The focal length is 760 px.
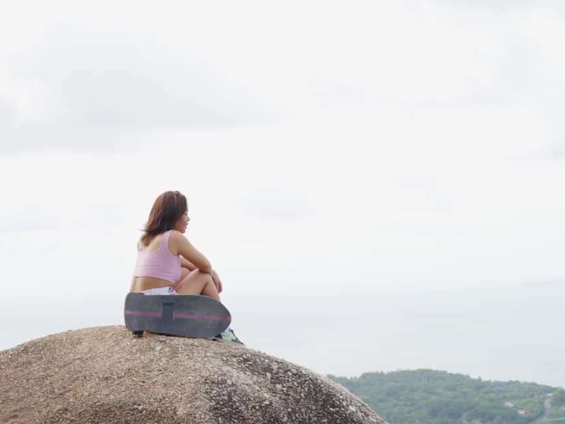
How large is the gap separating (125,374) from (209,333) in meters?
1.31

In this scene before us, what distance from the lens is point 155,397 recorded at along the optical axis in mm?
8825

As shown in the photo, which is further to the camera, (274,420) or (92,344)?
(92,344)

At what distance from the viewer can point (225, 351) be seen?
991 cm

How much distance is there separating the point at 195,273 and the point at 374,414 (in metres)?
3.01

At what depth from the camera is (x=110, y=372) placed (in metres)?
9.58

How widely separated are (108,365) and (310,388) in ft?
8.57

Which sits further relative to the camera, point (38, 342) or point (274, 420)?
point (38, 342)

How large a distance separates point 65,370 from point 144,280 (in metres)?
1.61

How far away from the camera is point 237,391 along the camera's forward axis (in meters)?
9.07

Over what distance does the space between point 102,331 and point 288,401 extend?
3.25 meters

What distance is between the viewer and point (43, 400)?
31.1ft

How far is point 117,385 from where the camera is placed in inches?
364

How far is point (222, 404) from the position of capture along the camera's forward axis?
879cm

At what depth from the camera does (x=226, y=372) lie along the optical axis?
9.35 metres

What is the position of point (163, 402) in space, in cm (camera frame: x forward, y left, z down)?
(873, 136, 218)

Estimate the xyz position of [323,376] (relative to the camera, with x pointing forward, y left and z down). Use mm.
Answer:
(10350, -561, 2247)

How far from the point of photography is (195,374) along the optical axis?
30.1 ft

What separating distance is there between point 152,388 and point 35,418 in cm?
143

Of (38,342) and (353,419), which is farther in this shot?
(38,342)

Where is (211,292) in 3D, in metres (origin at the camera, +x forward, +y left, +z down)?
(10.17, 0.95, 1.07)
